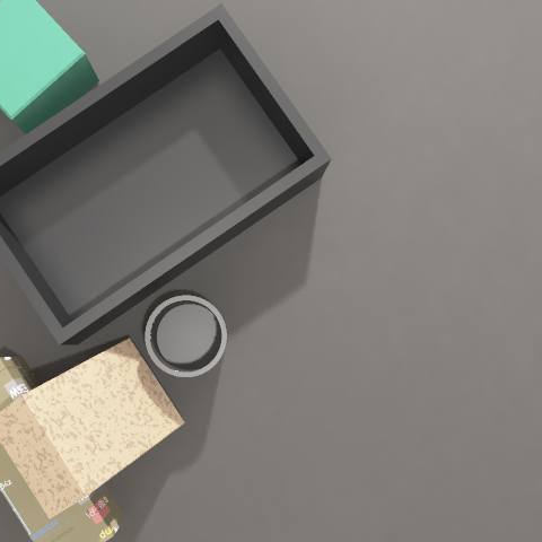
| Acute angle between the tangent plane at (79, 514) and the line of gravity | 90 degrees |
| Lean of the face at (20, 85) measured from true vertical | 90 degrees |
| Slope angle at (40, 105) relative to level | 90 degrees |
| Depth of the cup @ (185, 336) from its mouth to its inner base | 41 mm |
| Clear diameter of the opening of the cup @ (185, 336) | 41 mm |
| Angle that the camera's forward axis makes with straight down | 5 degrees |
